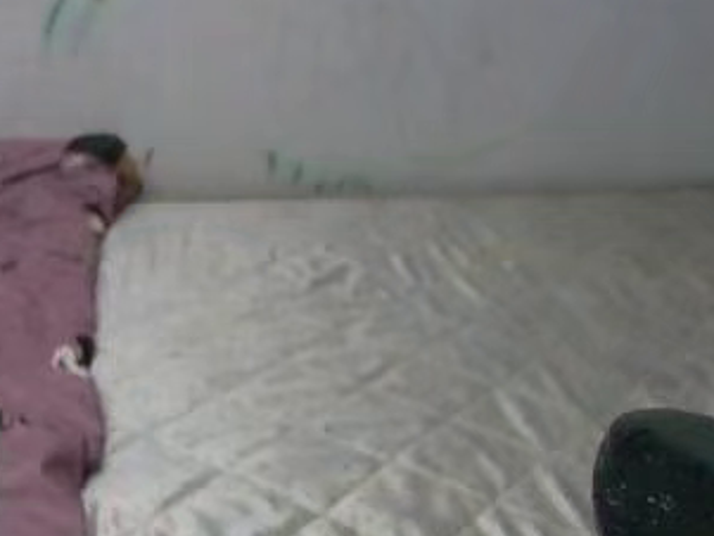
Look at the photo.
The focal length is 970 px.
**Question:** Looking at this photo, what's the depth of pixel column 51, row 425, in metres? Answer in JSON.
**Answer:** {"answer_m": 0.759}

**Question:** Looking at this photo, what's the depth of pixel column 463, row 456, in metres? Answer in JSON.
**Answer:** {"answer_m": 0.820}

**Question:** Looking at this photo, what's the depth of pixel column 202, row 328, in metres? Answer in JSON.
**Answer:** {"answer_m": 1.009}

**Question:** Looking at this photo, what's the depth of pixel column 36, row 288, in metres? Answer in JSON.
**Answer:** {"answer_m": 1.028}

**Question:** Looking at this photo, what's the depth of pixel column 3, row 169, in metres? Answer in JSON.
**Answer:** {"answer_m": 1.272}

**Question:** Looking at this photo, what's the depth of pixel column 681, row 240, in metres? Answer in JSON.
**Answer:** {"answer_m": 1.331}

